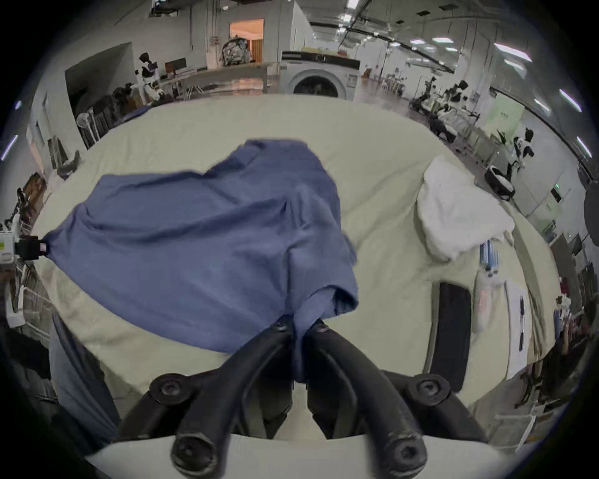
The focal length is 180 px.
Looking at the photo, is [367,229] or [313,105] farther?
[313,105]

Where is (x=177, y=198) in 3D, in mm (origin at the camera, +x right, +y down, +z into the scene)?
(-239, -81, 291)

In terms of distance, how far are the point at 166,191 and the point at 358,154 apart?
435 millimetres

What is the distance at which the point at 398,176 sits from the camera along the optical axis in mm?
328

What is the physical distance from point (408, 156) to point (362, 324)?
0.455 meters

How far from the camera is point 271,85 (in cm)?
104.1

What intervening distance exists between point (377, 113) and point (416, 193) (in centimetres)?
56.8

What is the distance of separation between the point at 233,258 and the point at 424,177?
1.402ft

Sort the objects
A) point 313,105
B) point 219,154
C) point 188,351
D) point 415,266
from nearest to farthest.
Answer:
point 188,351 → point 415,266 → point 219,154 → point 313,105

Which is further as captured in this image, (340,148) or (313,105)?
(313,105)

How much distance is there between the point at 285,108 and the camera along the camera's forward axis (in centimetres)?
51.8

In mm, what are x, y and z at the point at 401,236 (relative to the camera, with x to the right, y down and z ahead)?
(157, -4, 242)

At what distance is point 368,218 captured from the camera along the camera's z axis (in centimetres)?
25.8

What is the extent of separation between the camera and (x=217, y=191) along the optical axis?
295mm

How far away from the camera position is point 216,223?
0.245m

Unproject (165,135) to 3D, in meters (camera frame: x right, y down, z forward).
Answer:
(-0.434, -0.336, 0.400)

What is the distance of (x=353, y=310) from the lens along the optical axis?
0.181m

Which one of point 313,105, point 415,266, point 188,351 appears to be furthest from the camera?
point 313,105

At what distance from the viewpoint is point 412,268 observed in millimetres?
216

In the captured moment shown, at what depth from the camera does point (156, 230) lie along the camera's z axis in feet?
0.774

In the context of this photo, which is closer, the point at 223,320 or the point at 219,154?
the point at 223,320

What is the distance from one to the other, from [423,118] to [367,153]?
6.034m

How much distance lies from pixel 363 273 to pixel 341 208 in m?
0.108
